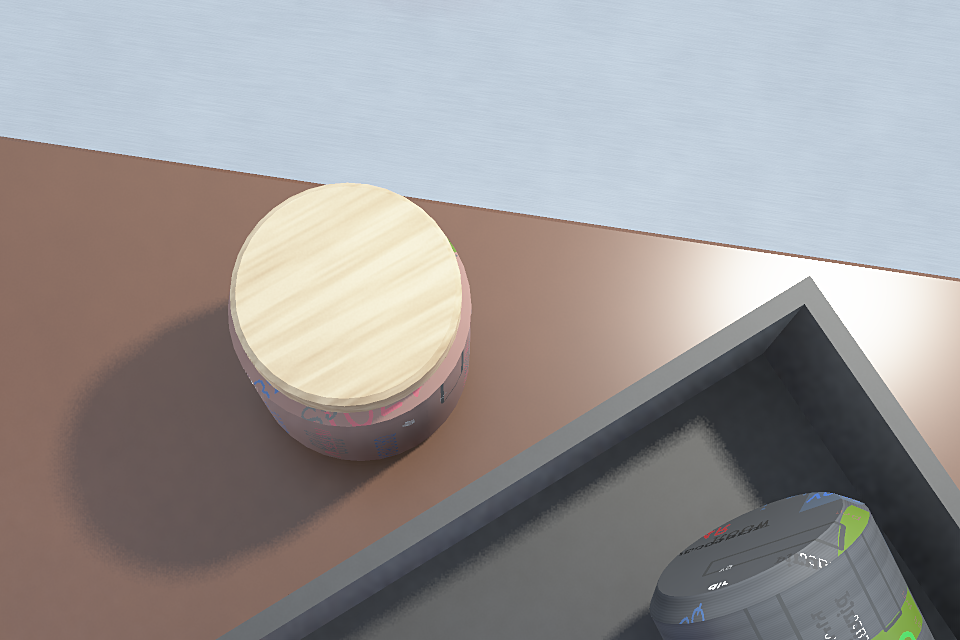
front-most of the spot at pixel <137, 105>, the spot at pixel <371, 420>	The spot at pixel <371, 420>.
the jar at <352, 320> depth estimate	19.2in.
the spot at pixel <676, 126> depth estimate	55.0in.
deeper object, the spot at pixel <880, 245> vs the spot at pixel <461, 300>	The spot at pixel <880, 245>.
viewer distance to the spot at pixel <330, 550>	22.2in.
